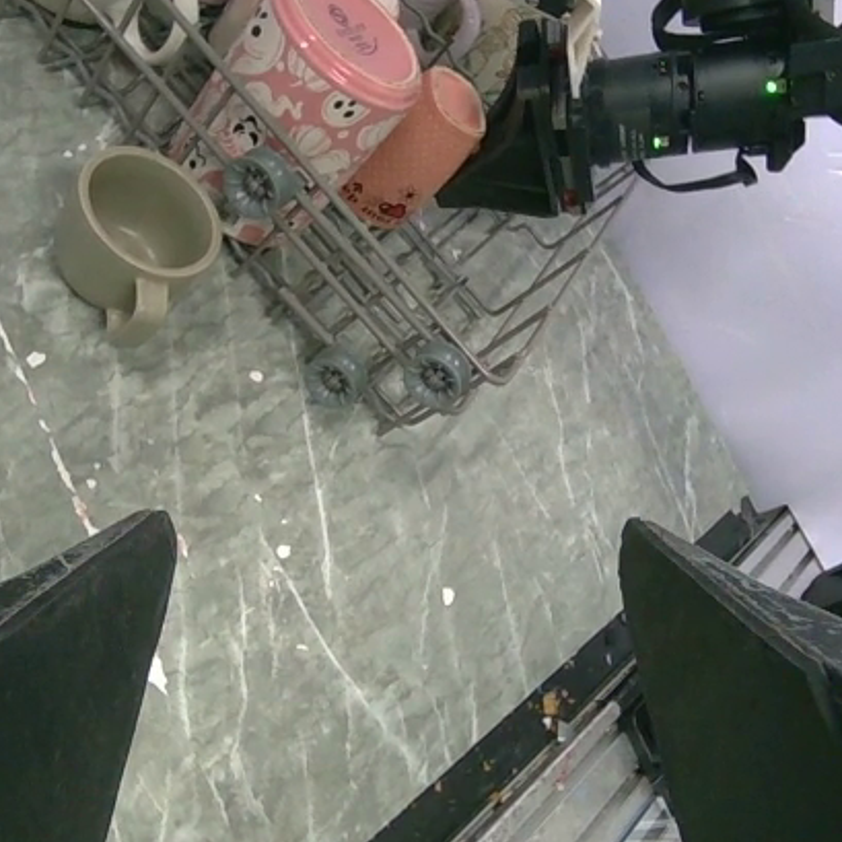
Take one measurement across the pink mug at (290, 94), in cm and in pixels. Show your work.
True span ~ 7.9 cm
Edges: (229, 53), (373, 149)
Span in the image = sqrt((373 - 229)**2 + (149 - 53)**2) = 173 px
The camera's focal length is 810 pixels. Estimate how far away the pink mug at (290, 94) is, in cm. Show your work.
Depth = focal length * true span / span in the image = 810 * 7.9 / 173 = 37.0 cm
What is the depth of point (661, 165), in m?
0.785
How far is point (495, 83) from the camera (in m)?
0.650
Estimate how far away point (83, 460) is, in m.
0.344
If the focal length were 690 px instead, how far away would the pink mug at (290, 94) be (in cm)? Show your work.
Depth = focal length * true span / span in the image = 690 * 7.9 / 173 = 31.5 cm
